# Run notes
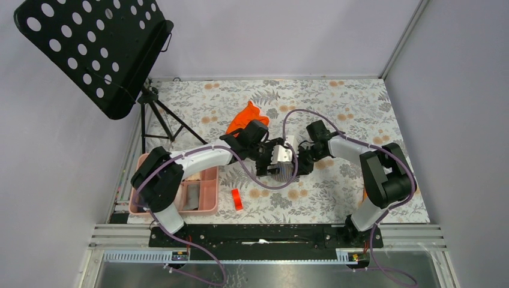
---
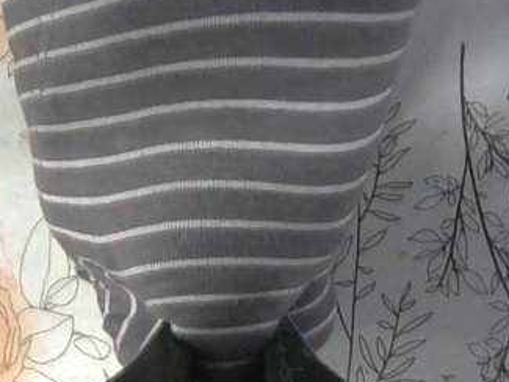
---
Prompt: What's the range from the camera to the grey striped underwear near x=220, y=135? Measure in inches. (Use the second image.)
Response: 4.4 inches.

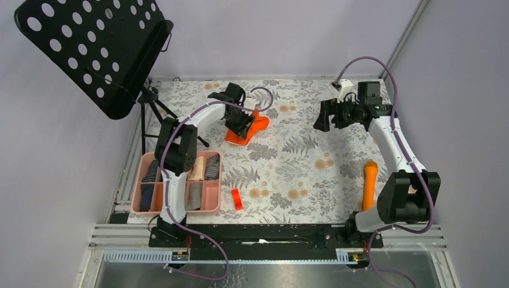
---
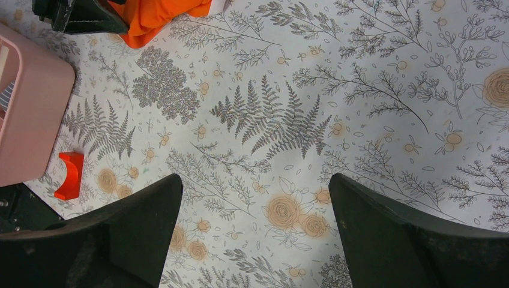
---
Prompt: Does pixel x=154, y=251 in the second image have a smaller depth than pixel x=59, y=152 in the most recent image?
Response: Yes.

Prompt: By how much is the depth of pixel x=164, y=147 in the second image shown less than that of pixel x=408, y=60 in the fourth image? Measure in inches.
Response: 6.3 inches.

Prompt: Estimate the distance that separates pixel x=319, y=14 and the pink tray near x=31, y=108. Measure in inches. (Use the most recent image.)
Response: 16.9 inches.

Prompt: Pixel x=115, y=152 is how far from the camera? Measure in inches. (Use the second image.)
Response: 4.7 inches.

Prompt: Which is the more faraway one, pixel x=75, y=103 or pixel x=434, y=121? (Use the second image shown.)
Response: Pixel x=434, y=121.

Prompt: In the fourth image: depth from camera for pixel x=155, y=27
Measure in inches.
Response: 14.1 inches.

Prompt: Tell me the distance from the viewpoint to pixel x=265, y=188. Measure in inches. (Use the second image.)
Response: 4.5 inches.

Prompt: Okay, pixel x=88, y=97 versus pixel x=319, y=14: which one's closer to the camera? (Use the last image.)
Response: Pixel x=319, y=14.

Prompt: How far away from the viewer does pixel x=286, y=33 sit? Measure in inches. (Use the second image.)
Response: 4.2 inches.

